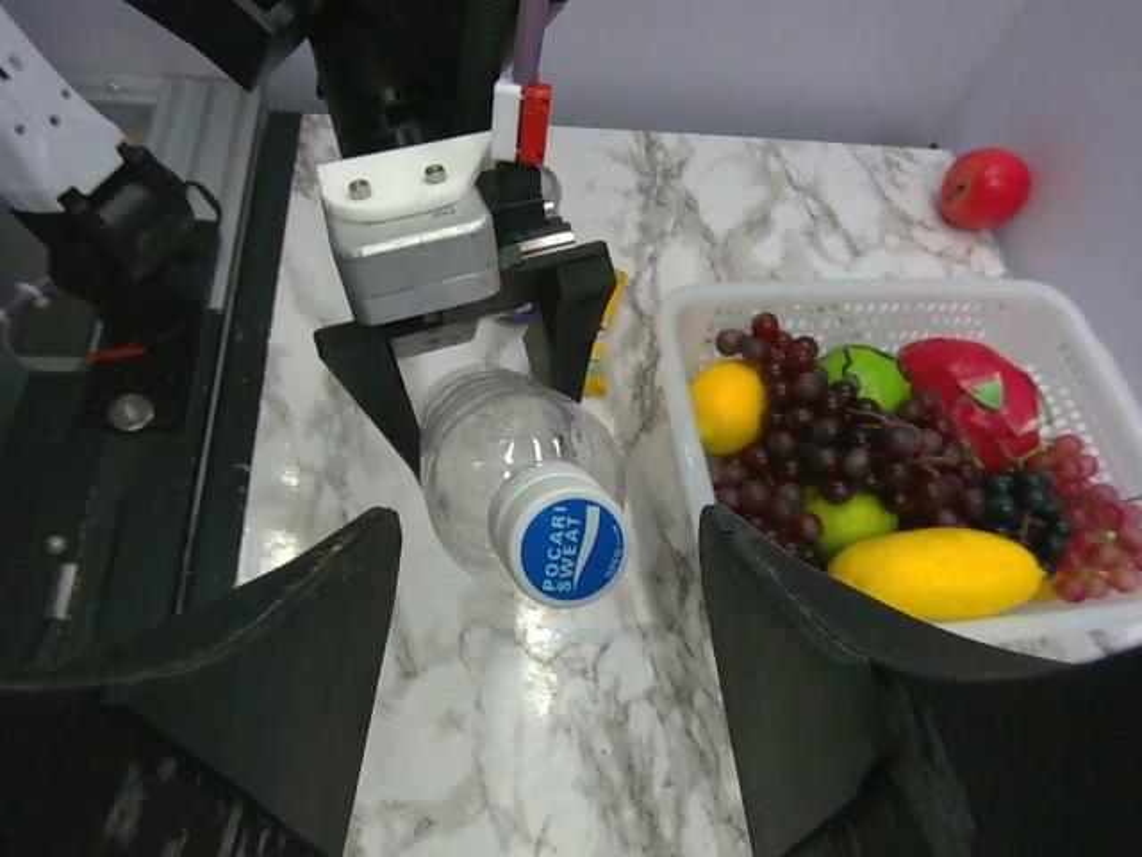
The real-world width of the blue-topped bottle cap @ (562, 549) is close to 2.9 centimeters.
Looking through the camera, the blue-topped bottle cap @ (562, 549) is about 15.7 centimeters away.
